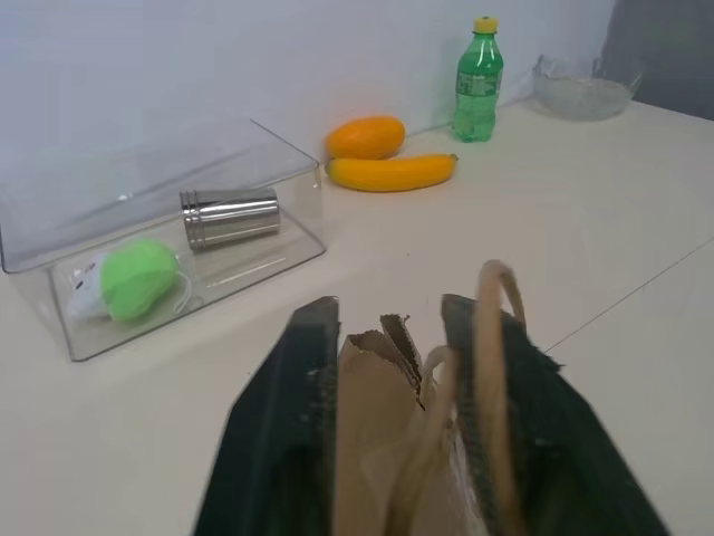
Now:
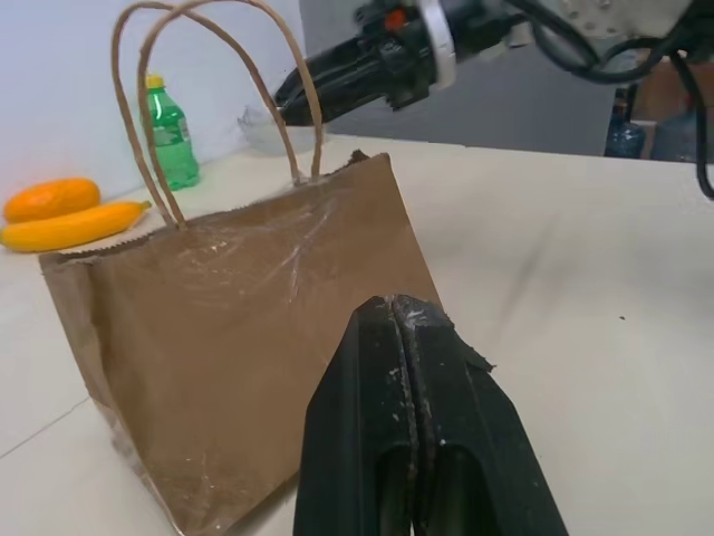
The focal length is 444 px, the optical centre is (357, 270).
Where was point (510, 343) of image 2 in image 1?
out of view
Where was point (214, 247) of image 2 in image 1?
out of view
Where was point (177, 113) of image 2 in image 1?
[498, 62]
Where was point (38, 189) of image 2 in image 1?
[358, 124]
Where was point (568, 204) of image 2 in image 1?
out of view
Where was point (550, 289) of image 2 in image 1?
out of view
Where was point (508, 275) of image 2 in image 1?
out of view
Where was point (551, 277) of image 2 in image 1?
out of view
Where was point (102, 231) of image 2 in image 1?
[419, 182]
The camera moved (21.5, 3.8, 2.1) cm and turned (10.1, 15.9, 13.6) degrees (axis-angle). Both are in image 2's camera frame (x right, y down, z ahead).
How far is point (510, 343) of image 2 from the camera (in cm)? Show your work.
In image 1: out of view, so can't triangulate
Depth ~ 30.0 cm
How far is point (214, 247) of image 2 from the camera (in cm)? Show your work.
In image 1: out of view, so can't triangulate
Depth ~ 19.3 cm
